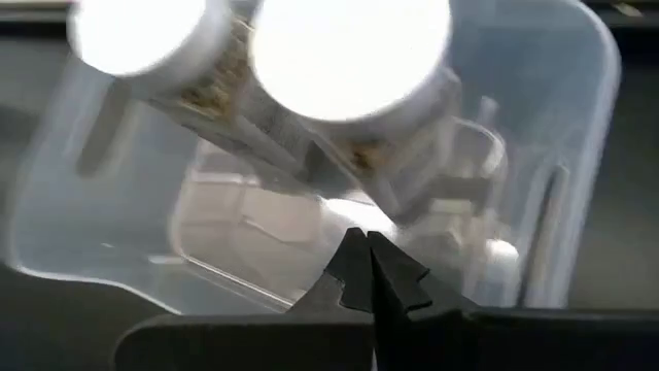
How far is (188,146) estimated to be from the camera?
0.21m

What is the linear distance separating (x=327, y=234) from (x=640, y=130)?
15.2 centimetres

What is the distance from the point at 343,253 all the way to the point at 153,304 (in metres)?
0.17

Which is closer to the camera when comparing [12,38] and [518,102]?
[518,102]

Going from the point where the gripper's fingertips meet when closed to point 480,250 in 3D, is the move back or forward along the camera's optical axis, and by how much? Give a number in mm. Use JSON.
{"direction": "forward", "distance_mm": 47}

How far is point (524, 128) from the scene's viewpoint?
161 mm

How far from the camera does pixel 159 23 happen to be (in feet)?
0.31

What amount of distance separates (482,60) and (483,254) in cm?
9.4

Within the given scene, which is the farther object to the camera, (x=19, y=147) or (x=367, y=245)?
(x=19, y=147)

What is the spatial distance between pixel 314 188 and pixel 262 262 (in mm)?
51

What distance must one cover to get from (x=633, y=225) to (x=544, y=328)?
0.491 ft

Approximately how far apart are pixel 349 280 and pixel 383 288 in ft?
0.03

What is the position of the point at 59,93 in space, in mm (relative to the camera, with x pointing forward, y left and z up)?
(261, 217, 76)

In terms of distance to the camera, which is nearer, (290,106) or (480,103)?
(290,106)

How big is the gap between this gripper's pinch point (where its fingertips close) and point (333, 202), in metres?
0.07

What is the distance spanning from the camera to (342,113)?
72 mm

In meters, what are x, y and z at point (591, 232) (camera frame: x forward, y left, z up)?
(0.146, -0.112, -0.018)

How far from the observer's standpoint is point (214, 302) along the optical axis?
0.605ft

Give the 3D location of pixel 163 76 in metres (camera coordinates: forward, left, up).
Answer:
(0.095, 0.049, 0.032)

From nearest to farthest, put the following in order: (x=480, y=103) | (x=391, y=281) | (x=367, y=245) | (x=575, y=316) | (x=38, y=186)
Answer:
(x=575, y=316), (x=391, y=281), (x=367, y=245), (x=480, y=103), (x=38, y=186)

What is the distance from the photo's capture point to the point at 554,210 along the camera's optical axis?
0.15 metres

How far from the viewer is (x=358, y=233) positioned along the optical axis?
0.343 ft

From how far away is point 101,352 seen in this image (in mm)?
207

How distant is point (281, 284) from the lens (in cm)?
18.1

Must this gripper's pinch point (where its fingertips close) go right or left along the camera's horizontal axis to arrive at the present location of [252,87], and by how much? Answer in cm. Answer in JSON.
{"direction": "left", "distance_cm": 4.0}

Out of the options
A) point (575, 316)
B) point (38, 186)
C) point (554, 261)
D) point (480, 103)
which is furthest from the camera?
point (38, 186)

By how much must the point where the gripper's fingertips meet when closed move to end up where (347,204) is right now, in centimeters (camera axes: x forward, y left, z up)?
(7.0, 0.4, 1.1)
